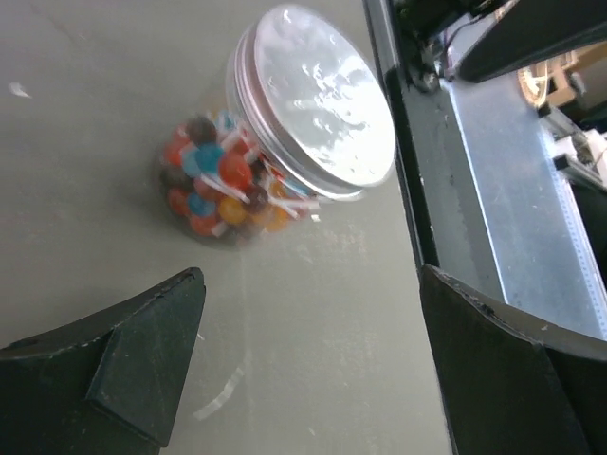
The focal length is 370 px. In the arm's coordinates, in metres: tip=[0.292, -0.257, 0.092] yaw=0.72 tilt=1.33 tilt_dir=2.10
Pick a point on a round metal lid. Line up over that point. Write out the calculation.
Round metal lid: at (323, 94)
Where the gripper would land: (225, 306)
Offset right in the picture ≈ -0.012 m (measured parallel to the ground, though from here the point appears right of the landing spot)
Offset up in the picture ≈ 0.069 m
Picture right, in the arm's axes = (cos(yaw), sin(yaw)) = (cos(0.72), sin(0.72)) = (0.752, 0.659)
Picture up, in the arm's axes = (-sin(yaw), cos(yaw)) = (-0.659, 0.752)
Move = offset right × picture right + offset up × picture up = -0.012 × (0.752, 0.659) + 0.069 × (-0.659, 0.752) = (-0.054, 0.044) m
Target = tip + move = (0.292, -0.257) + (-0.054, 0.044) = (0.238, -0.213) m
Distance to move = √((-0.054)² + 0.044²) = 0.070 m
Lined up before moving (within 0.02 m)? 0.070 ≥ 0.02, so no
